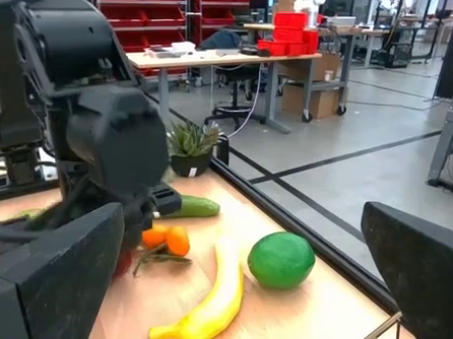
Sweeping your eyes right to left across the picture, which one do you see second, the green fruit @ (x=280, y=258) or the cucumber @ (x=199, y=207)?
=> The cucumber.
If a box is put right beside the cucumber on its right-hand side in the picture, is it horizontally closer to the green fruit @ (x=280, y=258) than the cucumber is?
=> Yes.
